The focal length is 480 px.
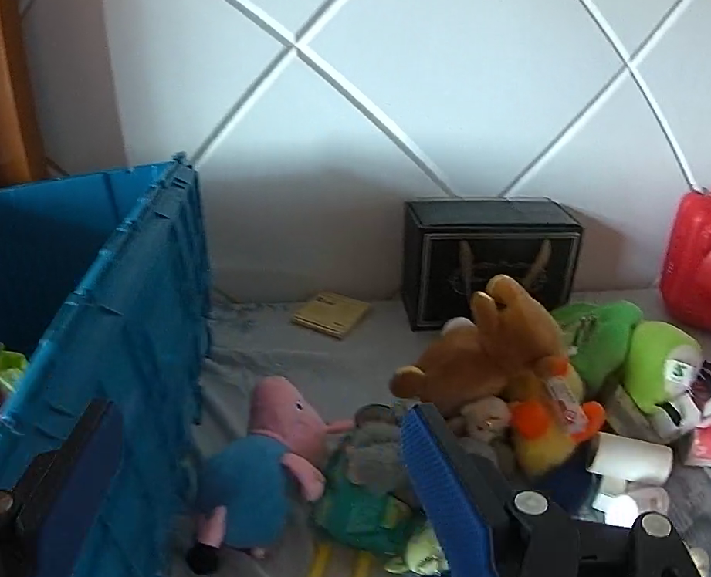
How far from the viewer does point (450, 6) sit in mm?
632

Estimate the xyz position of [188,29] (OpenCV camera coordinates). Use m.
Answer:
(-0.236, -0.397, 0.613)

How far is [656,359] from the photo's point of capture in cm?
49.5

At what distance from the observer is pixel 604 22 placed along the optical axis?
0.648 m

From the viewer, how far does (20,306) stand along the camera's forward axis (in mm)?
619

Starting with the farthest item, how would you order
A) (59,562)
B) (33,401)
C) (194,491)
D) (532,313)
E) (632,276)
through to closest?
(632,276) > (532,313) > (194,491) > (33,401) > (59,562)

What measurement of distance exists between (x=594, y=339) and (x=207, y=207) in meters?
0.632

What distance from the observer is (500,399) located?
1.616 feet

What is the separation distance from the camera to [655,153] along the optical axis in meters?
0.768

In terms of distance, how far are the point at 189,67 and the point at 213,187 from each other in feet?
0.669

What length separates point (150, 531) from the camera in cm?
28.2

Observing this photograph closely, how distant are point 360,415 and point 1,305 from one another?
23.01 inches

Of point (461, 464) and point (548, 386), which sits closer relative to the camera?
point (461, 464)

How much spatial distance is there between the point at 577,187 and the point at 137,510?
83.1cm

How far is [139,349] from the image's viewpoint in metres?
0.306

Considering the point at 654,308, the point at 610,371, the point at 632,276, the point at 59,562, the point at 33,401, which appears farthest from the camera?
the point at 632,276

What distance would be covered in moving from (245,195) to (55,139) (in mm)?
350

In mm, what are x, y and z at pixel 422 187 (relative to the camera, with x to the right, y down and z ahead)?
(115, -165, 776)

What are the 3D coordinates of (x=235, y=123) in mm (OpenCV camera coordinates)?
(-180, -259, 696)

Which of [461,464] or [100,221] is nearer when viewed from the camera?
[461,464]

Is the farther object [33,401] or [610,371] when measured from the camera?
[610,371]

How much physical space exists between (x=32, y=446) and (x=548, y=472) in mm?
484

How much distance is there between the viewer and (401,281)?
0.852 meters
